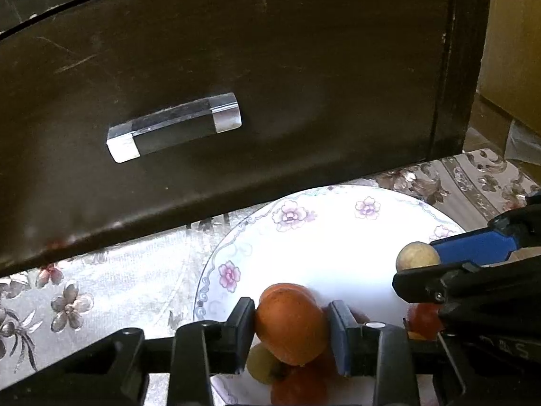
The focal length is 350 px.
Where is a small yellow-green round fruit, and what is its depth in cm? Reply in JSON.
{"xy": [417, 254], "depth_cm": 17.3}
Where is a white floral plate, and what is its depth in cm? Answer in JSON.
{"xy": [335, 241], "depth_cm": 24.5}
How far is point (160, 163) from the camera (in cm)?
23.8
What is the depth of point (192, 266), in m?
0.246
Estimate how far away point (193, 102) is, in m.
0.215
